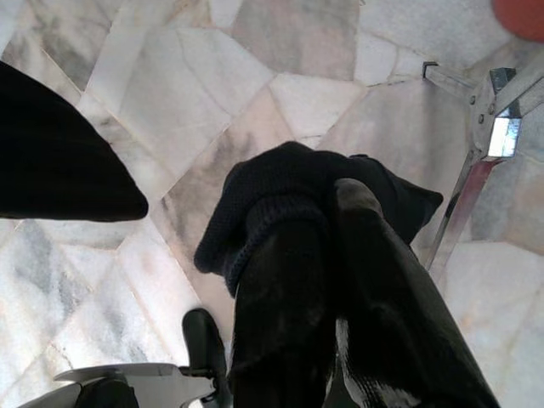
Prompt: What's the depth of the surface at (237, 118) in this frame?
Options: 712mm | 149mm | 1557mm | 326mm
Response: 712mm

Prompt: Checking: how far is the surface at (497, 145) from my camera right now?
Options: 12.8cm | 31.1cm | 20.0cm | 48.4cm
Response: 31.1cm

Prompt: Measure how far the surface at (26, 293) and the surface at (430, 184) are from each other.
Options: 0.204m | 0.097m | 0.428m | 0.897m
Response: 0.897m

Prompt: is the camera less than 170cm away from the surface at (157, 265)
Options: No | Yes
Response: Yes

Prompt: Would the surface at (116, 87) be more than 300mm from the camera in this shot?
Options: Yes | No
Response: Yes

